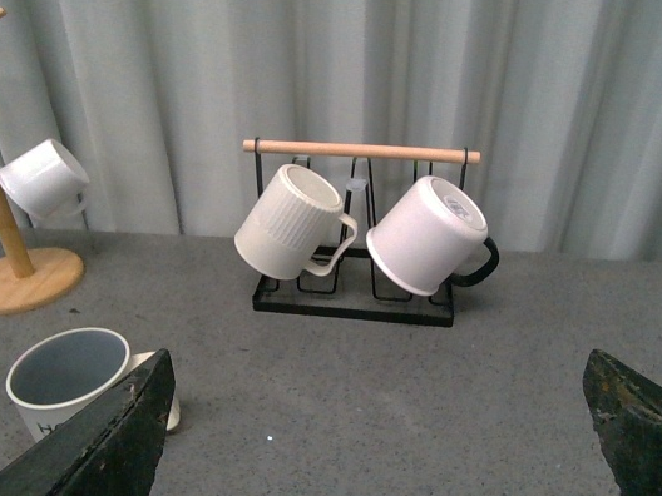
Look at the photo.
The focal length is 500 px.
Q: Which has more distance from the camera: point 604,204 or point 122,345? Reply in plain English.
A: As for point 122,345 and point 604,204, the farther away is point 604,204.
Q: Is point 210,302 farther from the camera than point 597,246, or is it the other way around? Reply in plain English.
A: Of point 210,302 and point 597,246, the one sitting further away is point 597,246.
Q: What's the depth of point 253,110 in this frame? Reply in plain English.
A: The depth at point 253,110 is 61.6 cm.
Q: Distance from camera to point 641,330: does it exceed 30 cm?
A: Yes.
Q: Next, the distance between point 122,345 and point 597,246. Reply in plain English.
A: The distance from point 122,345 to point 597,246 is 62.4 cm.
